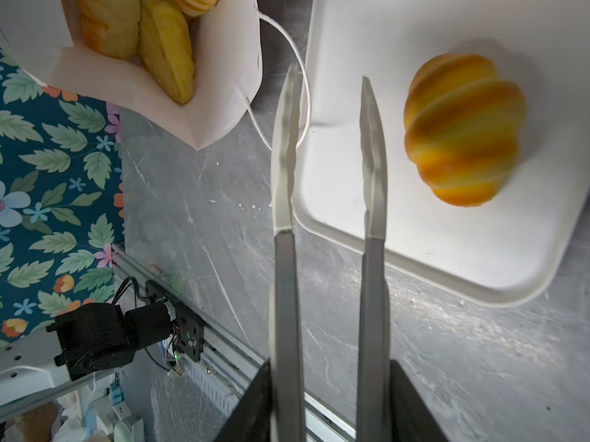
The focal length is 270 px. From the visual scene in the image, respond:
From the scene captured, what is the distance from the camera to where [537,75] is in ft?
0.476

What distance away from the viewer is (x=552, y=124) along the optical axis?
0.143m

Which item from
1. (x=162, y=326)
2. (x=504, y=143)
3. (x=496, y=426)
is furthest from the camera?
(x=162, y=326)

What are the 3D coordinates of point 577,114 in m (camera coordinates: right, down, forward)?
(0.162, -0.057, 0.134)

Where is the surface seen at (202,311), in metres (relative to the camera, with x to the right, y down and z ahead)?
(-0.146, 0.138, 0.461)

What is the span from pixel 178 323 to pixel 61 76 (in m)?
0.378

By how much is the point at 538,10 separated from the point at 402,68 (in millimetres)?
85

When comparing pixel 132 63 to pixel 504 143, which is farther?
pixel 132 63

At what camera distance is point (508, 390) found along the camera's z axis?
0.567 feet

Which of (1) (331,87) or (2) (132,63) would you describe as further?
(2) (132,63)

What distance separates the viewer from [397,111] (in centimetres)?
20.7

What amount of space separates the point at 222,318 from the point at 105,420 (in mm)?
568

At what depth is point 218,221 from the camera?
404 millimetres

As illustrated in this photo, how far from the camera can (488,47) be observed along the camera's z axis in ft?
0.529

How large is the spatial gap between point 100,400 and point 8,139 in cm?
63.9

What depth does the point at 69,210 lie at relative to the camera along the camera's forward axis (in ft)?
2.197

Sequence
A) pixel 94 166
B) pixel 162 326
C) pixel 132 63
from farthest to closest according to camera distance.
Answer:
1. pixel 94 166
2. pixel 162 326
3. pixel 132 63

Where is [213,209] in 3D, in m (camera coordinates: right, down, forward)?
(-0.114, -0.015, 0.409)

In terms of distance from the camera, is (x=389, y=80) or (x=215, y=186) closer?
(x=389, y=80)

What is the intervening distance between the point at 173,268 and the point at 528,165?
1.722 ft

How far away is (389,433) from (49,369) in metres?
0.453

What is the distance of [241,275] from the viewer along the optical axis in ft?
1.238

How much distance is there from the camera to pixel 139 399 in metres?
0.687
